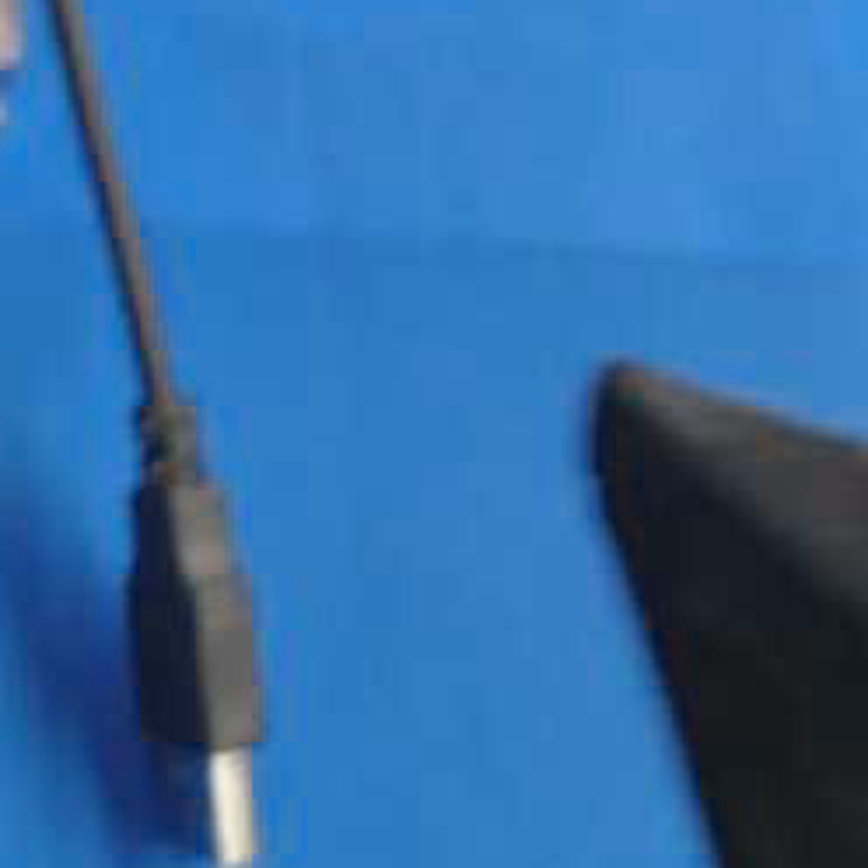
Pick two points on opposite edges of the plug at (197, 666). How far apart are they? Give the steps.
Real size ~ 4.6 cm
Edge pixels: (168, 404), (219, 863)
Size in the image = sqrt((219 - 168)**2 + (863 - 404)**2) = 462 px
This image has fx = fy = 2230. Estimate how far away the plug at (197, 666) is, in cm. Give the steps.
Distance = focal length * real size / size in the image = 2230 * 4.6 / 462 = 22.2 cm
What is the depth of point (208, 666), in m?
0.211
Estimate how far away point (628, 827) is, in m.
0.244
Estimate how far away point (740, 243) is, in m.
0.271
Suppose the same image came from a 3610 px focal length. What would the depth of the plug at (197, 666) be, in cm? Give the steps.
Distance = focal length * real size / size in the image = 3610 * 4.6 / 462 = 35.9 cm
